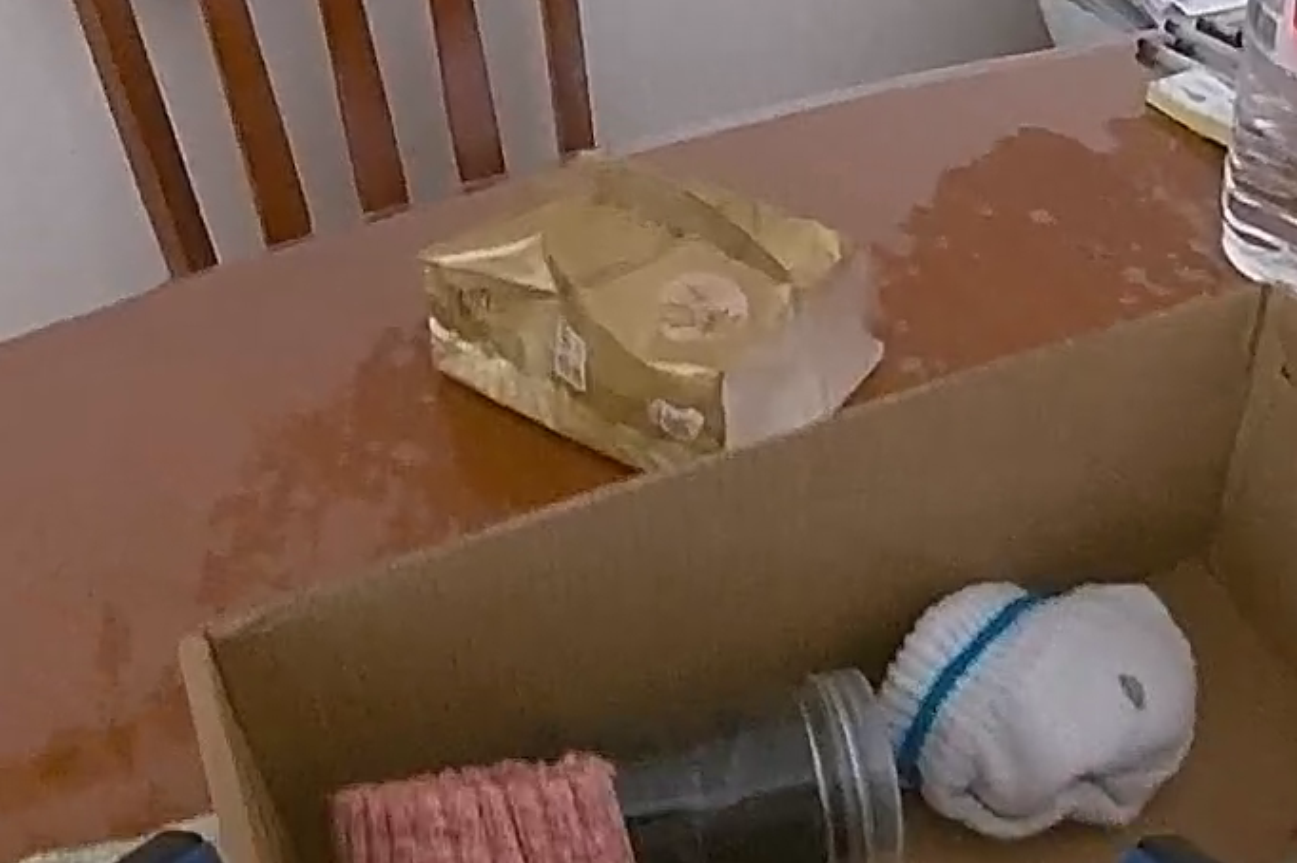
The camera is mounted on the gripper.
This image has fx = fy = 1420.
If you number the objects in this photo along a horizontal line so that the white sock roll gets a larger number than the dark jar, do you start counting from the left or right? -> left
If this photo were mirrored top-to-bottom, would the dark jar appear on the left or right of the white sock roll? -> left
